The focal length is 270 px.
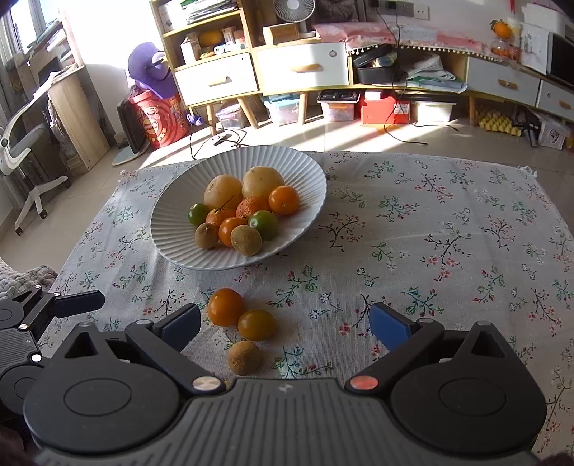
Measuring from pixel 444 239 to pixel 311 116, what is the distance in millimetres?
1063

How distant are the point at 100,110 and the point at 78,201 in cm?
69.8

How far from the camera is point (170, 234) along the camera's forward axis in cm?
27.1

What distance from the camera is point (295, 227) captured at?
24.5 cm

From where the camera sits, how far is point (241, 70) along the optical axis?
906 mm

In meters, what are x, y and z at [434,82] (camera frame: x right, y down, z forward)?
(0.598, -0.642, 0.799)

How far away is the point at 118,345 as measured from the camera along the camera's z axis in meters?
0.069

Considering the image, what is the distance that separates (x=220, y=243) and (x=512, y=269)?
0.311 meters

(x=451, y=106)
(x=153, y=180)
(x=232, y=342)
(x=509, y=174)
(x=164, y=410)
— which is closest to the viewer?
(x=164, y=410)

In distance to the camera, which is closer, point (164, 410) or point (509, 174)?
point (164, 410)

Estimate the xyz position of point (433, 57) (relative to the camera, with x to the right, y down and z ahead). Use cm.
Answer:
(62.0, -77.4, 77.8)

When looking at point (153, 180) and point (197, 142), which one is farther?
point (197, 142)

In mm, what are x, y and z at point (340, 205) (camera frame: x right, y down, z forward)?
(63, -44, 296)

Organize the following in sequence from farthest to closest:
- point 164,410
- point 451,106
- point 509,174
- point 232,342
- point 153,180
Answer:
point 451,106 > point 153,180 > point 509,174 > point 232,342 > point 164,410

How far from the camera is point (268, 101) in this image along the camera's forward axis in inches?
42.21

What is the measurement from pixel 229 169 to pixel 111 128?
1.697 metres

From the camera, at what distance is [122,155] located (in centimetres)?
130.9

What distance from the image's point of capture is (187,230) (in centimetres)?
28.5

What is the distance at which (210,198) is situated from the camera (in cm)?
28.7

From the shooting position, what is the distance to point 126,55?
3.433ft

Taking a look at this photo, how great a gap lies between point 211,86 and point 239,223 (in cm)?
101.5

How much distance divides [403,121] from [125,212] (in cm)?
111.1

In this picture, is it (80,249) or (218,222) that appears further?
(80,249)
